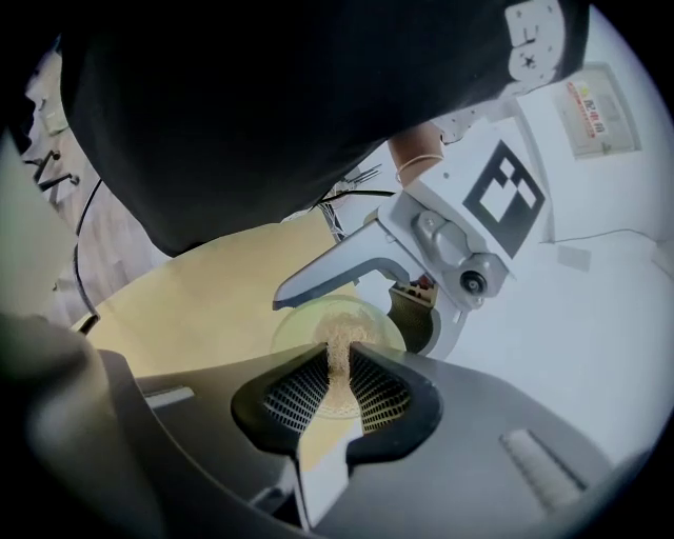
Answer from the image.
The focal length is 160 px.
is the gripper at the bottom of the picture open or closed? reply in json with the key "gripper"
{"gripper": "closed"}
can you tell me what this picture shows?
a fisheye view of a gripper with black ribbed fingers around something beige and rough-textured by a pale green see-through container, with a second gripper-like device and someone in dark clothes across the yellowish table.
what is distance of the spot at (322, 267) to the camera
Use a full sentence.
The spot at (322, 267) is at a depth of 0.103 m.
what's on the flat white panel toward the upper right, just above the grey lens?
it's a black and white square marker.
